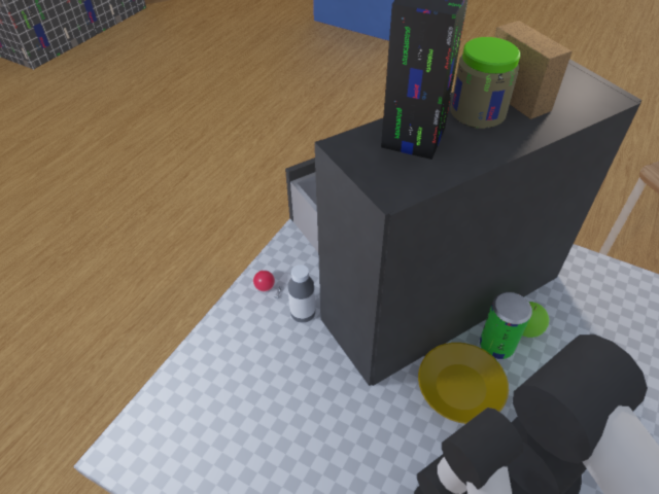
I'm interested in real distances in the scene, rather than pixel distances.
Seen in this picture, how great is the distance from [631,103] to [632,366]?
0.403 metres

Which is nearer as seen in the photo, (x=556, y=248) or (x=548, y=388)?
(x=548, y=388)

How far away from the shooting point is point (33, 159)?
2496mm

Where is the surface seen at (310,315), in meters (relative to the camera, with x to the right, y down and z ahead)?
(-0.036, 0.130, 1.024)

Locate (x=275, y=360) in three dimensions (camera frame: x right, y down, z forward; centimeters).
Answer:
(-9.7, 20.5, 97.9)

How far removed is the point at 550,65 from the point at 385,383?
57.1cm

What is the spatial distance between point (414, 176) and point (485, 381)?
0.448 metres

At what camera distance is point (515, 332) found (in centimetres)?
90.5

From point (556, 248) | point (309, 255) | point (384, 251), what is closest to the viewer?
point (384, 251)

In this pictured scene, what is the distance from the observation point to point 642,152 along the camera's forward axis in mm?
2511

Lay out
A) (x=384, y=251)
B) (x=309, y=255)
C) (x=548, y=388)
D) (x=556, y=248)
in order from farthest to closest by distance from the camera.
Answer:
(x=309, y=255)
(x=556, y=248)
(x=384, y=251)
(x=548, y=388)

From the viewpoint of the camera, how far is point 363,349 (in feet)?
2.912

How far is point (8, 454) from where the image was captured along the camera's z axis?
1591mm

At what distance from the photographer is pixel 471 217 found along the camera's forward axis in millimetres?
741

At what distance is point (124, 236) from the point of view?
2169mm

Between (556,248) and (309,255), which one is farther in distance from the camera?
(309,255)

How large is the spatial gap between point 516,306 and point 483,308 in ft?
0.295

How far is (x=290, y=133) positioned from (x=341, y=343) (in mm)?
1804

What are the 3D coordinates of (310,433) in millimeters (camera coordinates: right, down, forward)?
(-31, 306, 886)

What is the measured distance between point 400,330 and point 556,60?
45.1 centimetres

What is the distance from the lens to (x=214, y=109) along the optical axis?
275.8 cm

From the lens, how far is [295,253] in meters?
1.152
